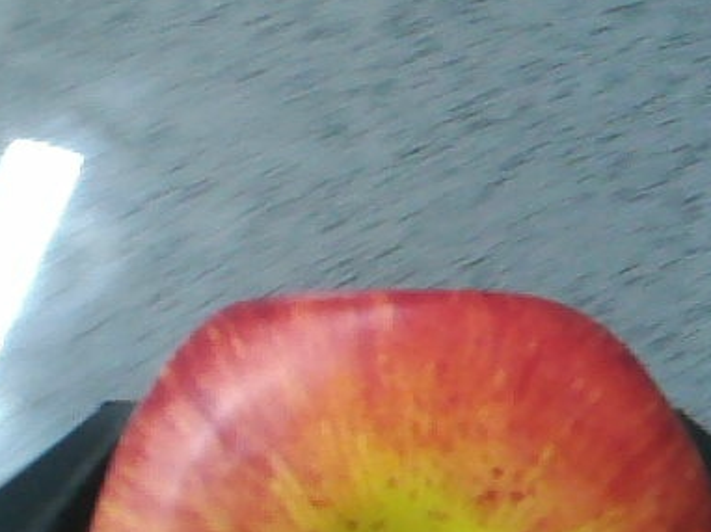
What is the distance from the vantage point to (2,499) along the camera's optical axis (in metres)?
0.092

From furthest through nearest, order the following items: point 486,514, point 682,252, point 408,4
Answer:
point 408,4 → point 682,252 → point 486,514

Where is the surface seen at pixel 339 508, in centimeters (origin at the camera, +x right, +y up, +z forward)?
(-0.1, -2.1, 8.1)

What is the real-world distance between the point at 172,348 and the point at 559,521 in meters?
0.161

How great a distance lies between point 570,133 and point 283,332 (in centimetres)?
17.5

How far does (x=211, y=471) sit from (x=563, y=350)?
3.4 cm

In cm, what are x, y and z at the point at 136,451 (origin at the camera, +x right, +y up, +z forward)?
(-2.0, -1.7, 8.7)

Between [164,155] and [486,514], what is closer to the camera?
[486,514]

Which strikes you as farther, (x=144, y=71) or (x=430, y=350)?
(x=144, y=71)

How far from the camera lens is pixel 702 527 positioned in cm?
8.5

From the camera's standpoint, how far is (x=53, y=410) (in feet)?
0.737

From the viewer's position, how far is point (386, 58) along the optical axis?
25.4 centimetres

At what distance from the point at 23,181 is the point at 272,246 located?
0.067 meters

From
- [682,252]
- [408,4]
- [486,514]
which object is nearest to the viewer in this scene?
[486,514]

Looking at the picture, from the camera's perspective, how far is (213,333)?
9.2 centimetres

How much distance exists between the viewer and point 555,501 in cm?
8.1

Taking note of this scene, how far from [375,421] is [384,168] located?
0.166 m

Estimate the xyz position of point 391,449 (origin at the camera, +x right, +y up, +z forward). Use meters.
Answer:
(0.003, -0.016, 0.083)

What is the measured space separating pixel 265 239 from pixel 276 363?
154mm

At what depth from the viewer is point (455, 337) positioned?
87 mm

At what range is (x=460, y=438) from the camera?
0.083 m

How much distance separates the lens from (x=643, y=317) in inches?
9.04

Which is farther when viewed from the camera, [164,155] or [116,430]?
[164,155]
